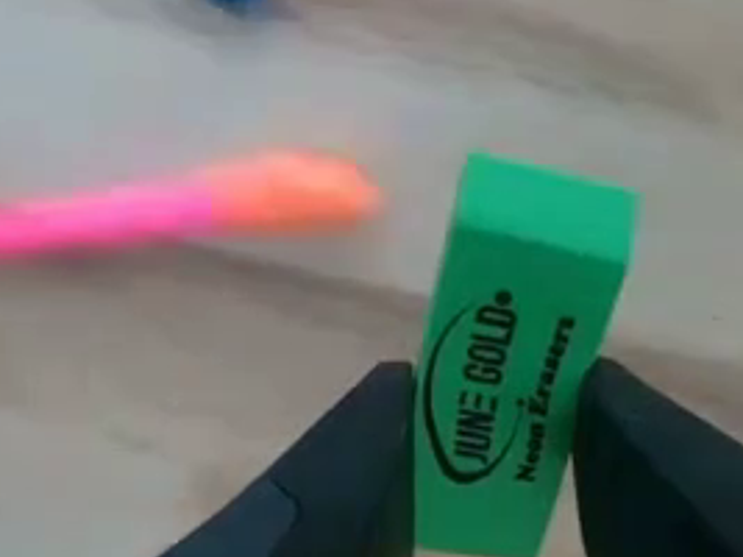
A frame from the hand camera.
is the green eraser thinner than 1.1 inches across
Return a boolean. -> true
